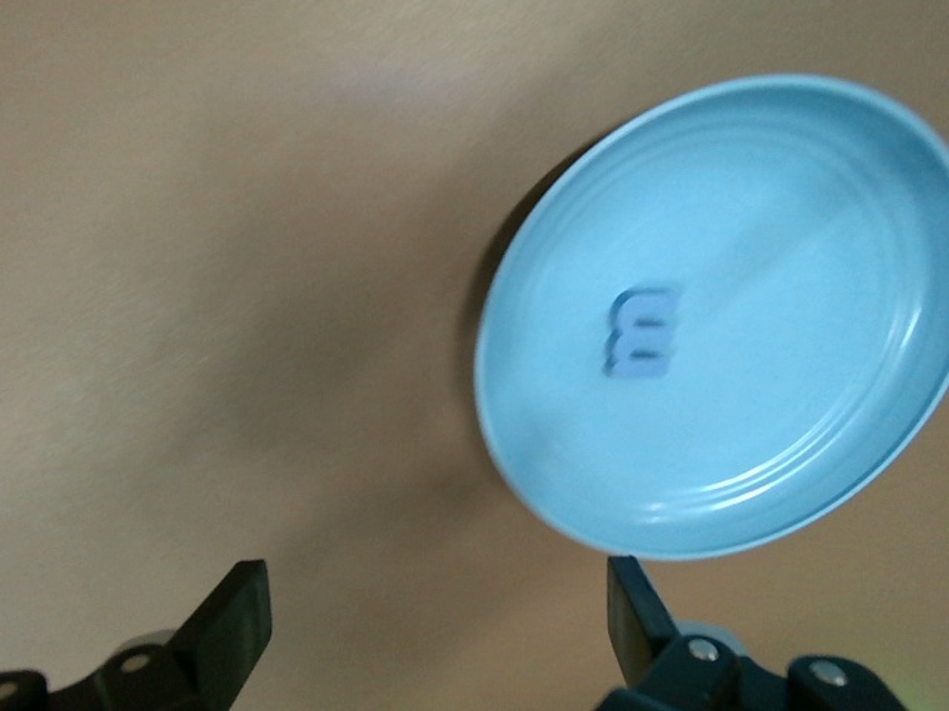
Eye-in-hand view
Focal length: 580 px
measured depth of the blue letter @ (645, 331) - 23 cm.
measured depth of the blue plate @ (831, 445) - 26 cm.
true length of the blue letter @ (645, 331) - 4 cm.
